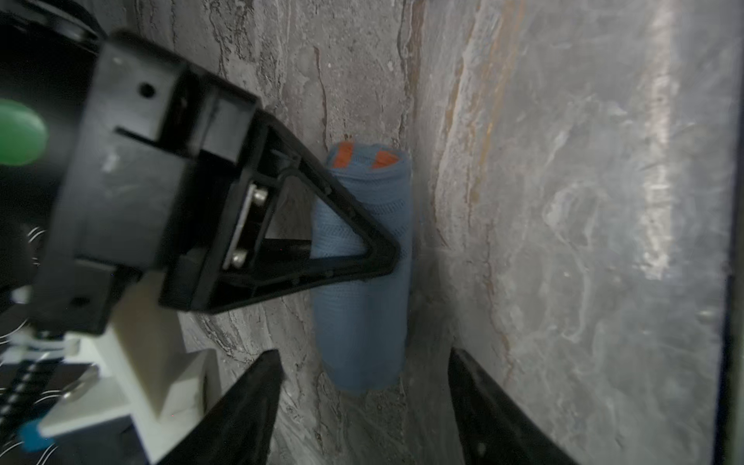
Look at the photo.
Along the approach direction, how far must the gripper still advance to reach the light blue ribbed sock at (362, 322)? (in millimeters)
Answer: 25
